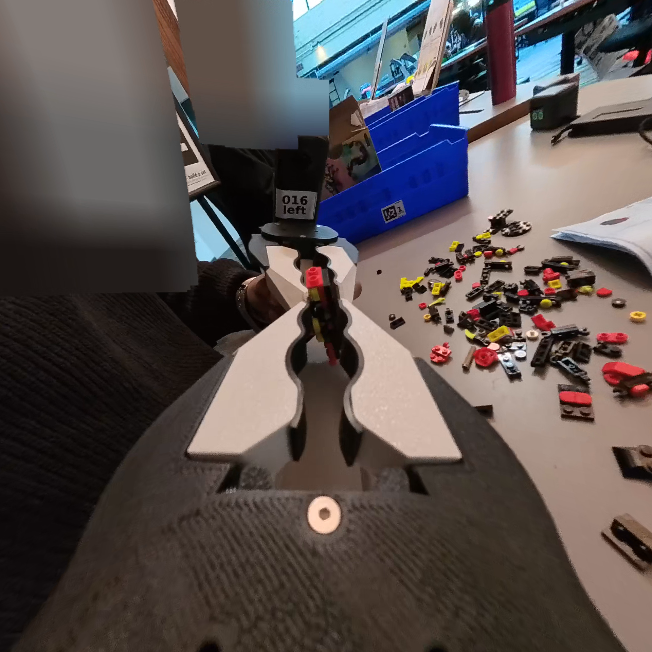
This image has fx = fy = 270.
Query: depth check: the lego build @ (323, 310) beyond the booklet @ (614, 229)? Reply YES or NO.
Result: NO.
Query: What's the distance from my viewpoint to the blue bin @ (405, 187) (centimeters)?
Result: 47.8 cm.
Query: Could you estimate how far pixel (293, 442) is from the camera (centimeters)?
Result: 7.2 cm.
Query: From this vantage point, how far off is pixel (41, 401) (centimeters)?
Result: 15.9 cm.
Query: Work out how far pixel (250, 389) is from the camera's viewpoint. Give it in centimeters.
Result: 8.1 cm.
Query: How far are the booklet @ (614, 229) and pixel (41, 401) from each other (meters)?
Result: 0.467 m.
